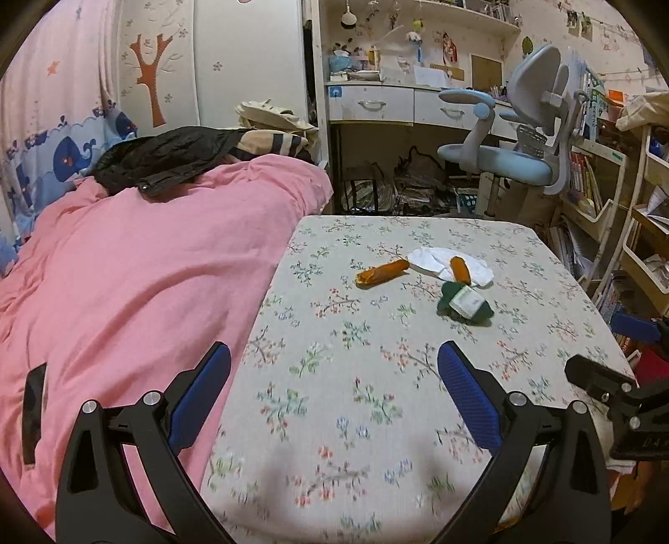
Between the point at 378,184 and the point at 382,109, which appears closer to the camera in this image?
the point at 382,109

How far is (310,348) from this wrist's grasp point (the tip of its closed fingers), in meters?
0.126

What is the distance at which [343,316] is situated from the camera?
0.934 ft

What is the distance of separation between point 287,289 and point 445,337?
19.7cm

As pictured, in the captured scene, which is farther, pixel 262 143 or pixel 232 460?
pixel 262 143

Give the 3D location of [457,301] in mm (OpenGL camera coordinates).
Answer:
(139, -32, -263)

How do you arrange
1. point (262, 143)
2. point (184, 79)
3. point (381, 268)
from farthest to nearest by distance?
point (184, 79) > point (262, 143) > point (381, 268)

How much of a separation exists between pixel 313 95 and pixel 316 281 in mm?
1072

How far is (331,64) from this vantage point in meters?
1.064

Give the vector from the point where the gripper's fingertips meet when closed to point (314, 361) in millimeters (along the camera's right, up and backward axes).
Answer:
(-17, -50, -103)

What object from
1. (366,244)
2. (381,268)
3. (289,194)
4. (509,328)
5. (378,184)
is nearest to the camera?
(509,328)

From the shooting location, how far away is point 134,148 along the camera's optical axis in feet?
2.600

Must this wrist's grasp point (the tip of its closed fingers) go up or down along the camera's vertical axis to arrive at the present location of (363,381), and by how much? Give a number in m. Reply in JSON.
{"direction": "down", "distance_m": 0.063}

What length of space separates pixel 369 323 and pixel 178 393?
0.742 feet

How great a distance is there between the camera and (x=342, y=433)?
173 millimetres

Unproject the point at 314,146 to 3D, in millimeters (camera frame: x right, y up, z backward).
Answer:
(-82, 554, -1040)

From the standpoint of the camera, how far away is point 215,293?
10.82 inches

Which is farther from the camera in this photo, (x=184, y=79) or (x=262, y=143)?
(x=184, y=79)

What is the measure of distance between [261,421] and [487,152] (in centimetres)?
82.6

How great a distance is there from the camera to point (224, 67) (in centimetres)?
88.0

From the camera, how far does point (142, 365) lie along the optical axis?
0.529 ft

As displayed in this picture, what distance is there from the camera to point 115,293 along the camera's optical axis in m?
0.212

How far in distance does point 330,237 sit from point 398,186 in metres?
1.215

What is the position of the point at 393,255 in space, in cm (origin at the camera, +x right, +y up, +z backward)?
(9.2, 2.5, -38.2)

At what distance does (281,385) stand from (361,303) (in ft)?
0.449

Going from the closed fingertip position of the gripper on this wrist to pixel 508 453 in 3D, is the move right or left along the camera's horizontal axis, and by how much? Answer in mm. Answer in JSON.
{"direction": "right", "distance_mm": 46}

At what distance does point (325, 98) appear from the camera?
98.0 cm
